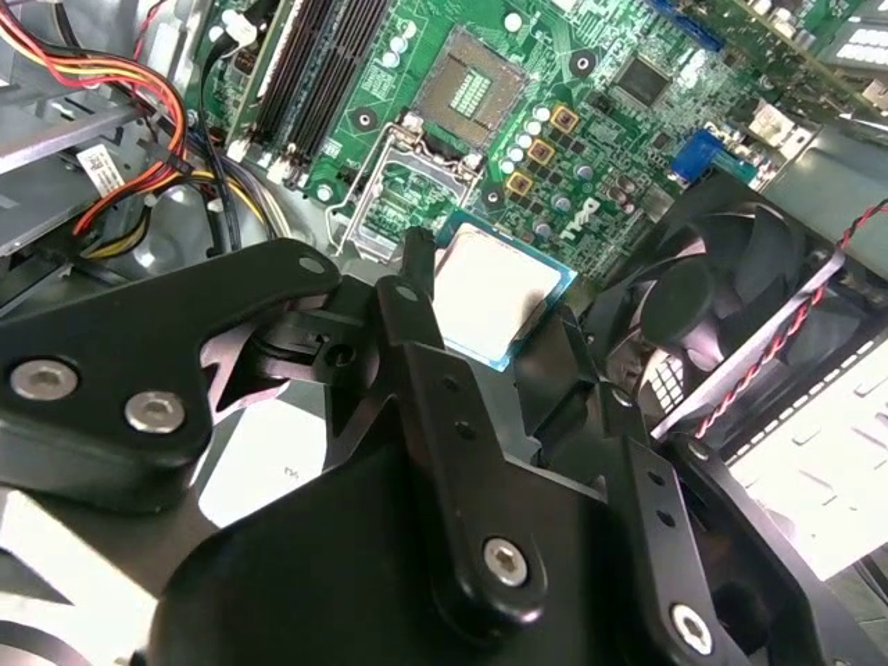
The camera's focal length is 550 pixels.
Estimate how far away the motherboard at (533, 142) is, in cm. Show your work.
True size ≈ 25.1 cm
Opposite edges: (228, 142), (773, 142)
Apparent size = 773 - 228 = 545 px
Depth = focal length · true size / apparent size = 550 · 25.1 / 545 = 25.3 cm
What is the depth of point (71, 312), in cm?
7.1
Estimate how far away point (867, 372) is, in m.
0.150
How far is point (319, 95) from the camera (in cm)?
25.7
